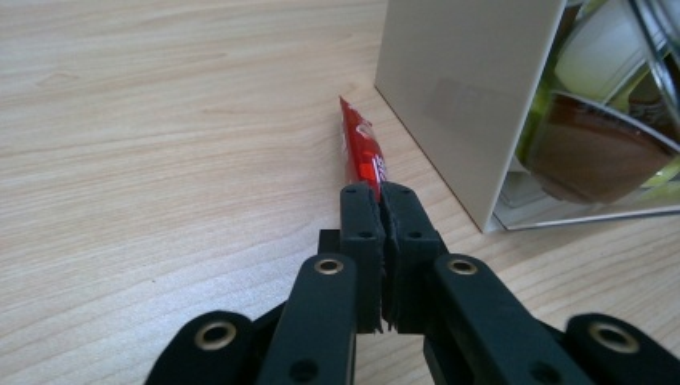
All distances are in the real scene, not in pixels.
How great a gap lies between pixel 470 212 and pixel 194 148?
0.490 feet

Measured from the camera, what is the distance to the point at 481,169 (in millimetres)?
159

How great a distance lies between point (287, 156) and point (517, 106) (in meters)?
0.114

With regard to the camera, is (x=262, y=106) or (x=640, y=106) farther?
(x=262, y=106)

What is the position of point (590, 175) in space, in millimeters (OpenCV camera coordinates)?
(93, -6, 128)

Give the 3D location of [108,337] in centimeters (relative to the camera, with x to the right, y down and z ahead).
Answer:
(-8.7, 5.5, 13.0)

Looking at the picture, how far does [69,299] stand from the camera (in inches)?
5.39

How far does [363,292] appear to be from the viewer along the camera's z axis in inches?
3.06

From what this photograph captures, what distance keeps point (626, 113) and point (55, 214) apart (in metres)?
0.233

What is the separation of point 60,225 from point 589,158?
22.0 cm

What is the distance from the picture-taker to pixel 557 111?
13.2 centimetres

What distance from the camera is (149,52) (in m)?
0.238

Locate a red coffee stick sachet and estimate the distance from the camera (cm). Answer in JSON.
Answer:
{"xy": [361, 148], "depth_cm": 15.7}

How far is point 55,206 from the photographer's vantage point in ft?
0.526

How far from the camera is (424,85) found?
18.4 cm

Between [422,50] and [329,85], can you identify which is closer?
[422,50]

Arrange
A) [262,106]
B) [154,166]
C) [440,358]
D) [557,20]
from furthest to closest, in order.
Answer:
[262,106]
[154,166]
[557,20]
[440,358]

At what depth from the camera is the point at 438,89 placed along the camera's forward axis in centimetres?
17.3

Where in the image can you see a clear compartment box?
(457, 97)
